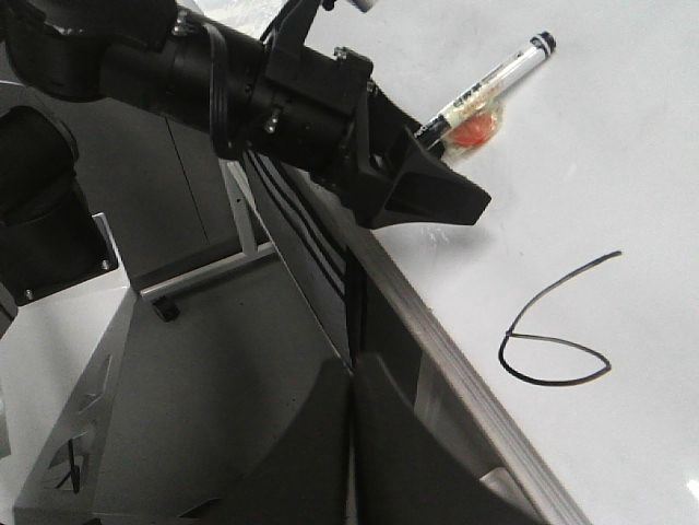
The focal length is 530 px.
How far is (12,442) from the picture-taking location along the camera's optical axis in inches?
18.63

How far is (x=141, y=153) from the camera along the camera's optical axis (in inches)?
44.51

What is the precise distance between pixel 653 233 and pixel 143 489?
1.259 meters

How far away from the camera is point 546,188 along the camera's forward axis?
324mm

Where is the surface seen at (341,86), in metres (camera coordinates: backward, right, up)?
(-0.278, -0.007, 0.085)

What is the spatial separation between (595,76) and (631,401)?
0.187m

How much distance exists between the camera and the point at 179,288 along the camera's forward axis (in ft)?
4.761

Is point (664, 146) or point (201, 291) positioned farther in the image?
point (201, 291)

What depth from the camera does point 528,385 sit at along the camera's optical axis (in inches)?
11.99

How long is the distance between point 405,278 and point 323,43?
0.247 m

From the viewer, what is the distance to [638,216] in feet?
0.949

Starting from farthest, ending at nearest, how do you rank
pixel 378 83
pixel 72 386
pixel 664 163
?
pixel 72 386
pixel 378 83
pixel 664 163

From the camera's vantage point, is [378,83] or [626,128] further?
[378,83]

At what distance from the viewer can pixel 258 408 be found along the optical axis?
1.297 m

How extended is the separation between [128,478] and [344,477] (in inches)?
53.19

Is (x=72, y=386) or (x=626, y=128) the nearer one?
(x=626, y=128)

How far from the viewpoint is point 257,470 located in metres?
0.083

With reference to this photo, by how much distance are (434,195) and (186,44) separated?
0.486 feet

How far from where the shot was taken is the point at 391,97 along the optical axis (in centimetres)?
42.0

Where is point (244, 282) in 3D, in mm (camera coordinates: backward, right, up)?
(-1492, -307, -88)

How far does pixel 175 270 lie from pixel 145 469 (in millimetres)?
487

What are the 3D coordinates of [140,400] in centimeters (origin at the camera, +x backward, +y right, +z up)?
(-133.7, -53.0, -37.1)

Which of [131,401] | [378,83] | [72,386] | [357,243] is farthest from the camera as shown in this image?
[131,401]
